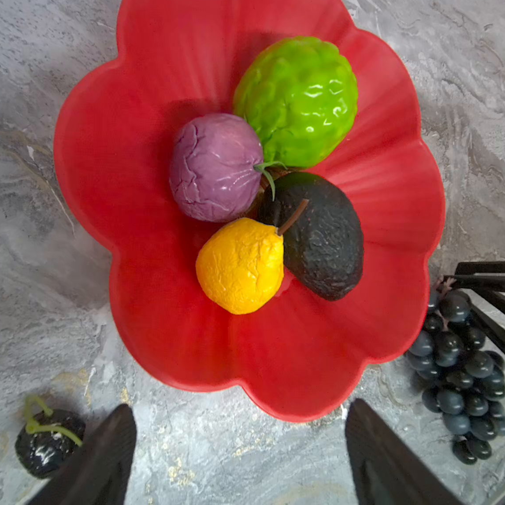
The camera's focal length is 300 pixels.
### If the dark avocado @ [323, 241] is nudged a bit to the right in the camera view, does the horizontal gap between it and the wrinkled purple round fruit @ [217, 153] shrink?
No

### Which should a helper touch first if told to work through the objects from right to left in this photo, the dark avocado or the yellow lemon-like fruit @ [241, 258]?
The dark avocado

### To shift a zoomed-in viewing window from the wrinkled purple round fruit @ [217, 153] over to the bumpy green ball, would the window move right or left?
Right

